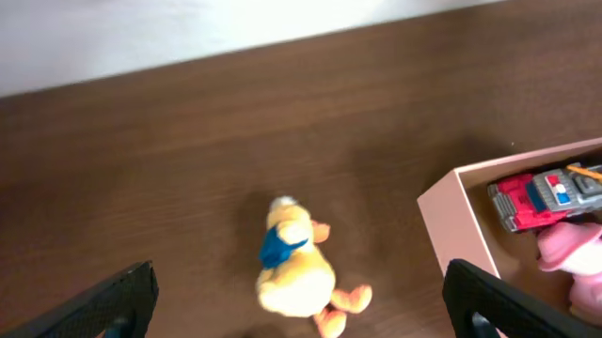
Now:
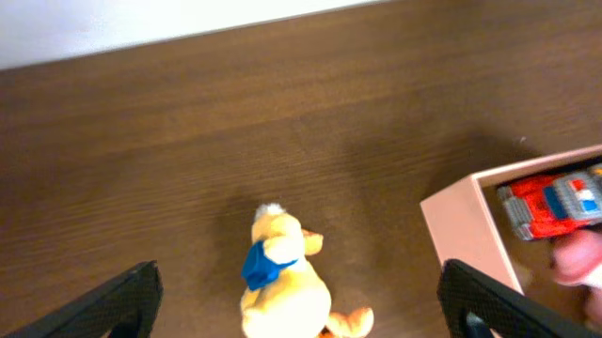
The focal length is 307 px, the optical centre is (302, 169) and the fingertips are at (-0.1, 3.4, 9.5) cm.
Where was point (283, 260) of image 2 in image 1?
[295, 240]
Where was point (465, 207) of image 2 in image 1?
[450, 197]
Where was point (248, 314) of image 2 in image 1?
[264, 286]
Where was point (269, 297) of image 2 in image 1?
[282, 272]
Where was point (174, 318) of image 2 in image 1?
[200, 295]
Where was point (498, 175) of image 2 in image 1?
[481, 170]
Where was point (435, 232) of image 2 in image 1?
[429, 224]
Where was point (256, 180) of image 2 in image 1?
[271, 179]
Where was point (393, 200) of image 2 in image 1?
[392, 197]
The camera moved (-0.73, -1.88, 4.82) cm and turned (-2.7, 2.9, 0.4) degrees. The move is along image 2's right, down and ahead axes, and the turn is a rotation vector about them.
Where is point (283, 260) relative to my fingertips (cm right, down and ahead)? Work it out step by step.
Same point in image 1: (295, 240)
Lens distortion: small
Corrected for the turn = (295, 240) rotated by (2.7, -2.9, -0.4) degrees = (280, 225)
Shift in y = 225 - 260 = -35 px
Pixels from centre = 225 - 169 = 56 px
Depth = (focal length * move down - pixels from centre * move ahead) / shift = (307 * (-1.88) - 56 * 4.82) / (-35) = (-577.16 - 269.92) / (-35) = -847.08 / (-35) = 24.2 cm
Right of the camera = (x - centre x) * depth / focal length = (283 - 302) * 24.2 / 307 = -1.5 cm
Down from the camera = (y - centre y) * depth / focal length = (260 - 169) * 24.2 / 307 = 7.2 cm
Offset = (right, down, depth) - fingertips = (-1.5, 7.2, 24.2) - (-0.1, 3.4, 9.5) = (-1.4, 3.8, 14.7) cm
Between the fingers? no
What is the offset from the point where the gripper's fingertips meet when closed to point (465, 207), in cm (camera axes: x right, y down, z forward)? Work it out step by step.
Same point in image 1: (450, 197)
Lens distortion: small
Corrected for the turn = (450, 197) rotated by (2.7, -2.9, -0.4) degrees = (431, 181)
Shift in x = 431 - 465 = -34 px
Pixels from centre = 431 - 302 = 129 px
Depth = (focal length * move right - pixels from centre * move ahead) / shift = (307 * (-0.73) - 129 * 4.82) / (-34) = (-224.11 - 621.78) / (-34) = -845.89 / (-34) = 24.9 cm
Right of the camera = (x - centre x) * depth / focal length = (465 - 302) * 24.9 / 307 = 13.2 cm
Down from the camera = (y - centre y) * depth / focal length = (207 - 169) * 24.9 / 307 = 3.1 cm
Offset = (right, down, depth) - fingertips = (13.2, 3.1, 24.9) - (-0.1, 3.4, 9.5) = (13.3, -0.3, 15.4) cm
Between the fingers? no
